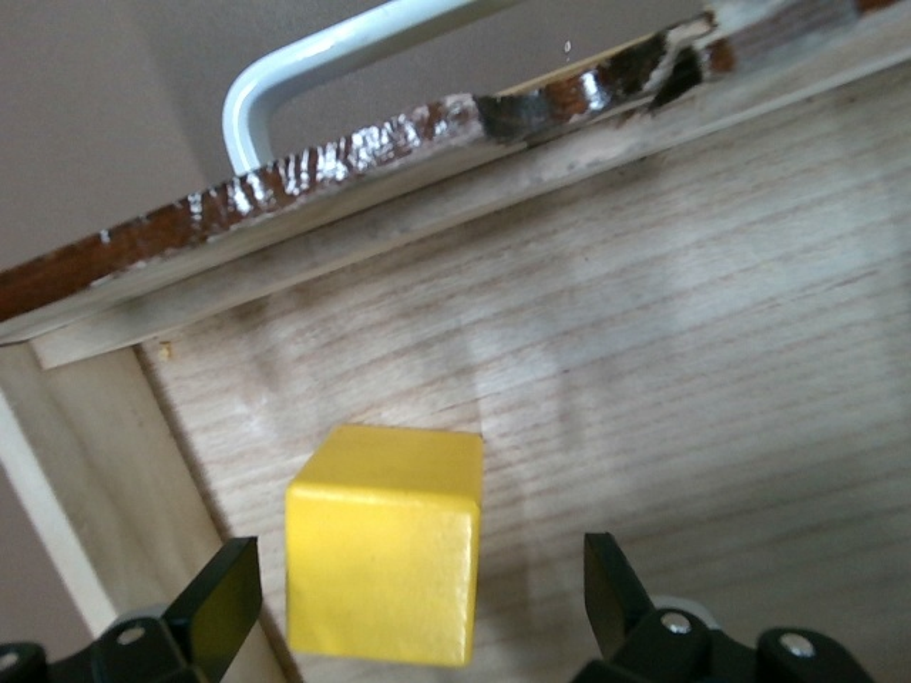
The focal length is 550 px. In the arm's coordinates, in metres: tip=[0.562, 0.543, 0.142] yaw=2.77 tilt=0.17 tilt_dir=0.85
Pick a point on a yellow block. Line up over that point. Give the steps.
Yellow block: pixel (385, 501)
Going straight down, the gripper lands at: (422, 544)
Offset right in the picture: about -0.007 m
Offset up in the picture: about 0.028 m
Picture right, in the arm's axes = (cos(yaw), sin(yaw)) = (cos(2.77), sin(2.77)) = (-0.932, 0.363)
Picture up, in the arm's axes = (-sin(yaw), cos(yaw)) = (-0.363, -0.932)
Move = offset right * picture right + offset up * picture up = -0.007 * (-0.932, 0.363) + 0.028 * (-0.363, -0.932) = (-0.004, -0.029) m
New position = tip + move = (0.562, 0.543) + (-0.004, -0.029) = (0.558, 0.514) m
Distance to move = sqrt((-0.004)^2 + (-0.029)^2) = 0.029 m
Lined up to begin with (within 0.02 m)? 0.029 >= 0.02, so no
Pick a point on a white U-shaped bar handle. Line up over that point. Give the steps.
White U-shaped bar handle: pixel (396, 24)
Going straight down, the gripper lands at: (422, 544)
Offset right in the picture: about -0.004 m
Offset up in the picture: about 0.139 m
Picture right, in the arm's axes = (cos(yaw), sin(yaw)) = (cos(2.77), sin(2.77)) = (-0.932, 0.363)
Picture up, in the arm's axes = (-sin(yaw), cos(yaw)) = (-0.363, -0.932)
Move = offset right * picture right + offset up * picture up = -0.004 * (-0.932, 0.363) + 0.139 * (-0.363, -0.932) = (-0.047, -0.131) m
New position = tip + move = (0.562, 0.543) + (-0.047, -0.131) = (0.515, 0.412) m
Distance to move = sqrt((-0.047)^2 + (-0.131)^2) = 0.139 m
Lined up to begin with (within 0.02 m)? 0.139 >= 0.02, so no
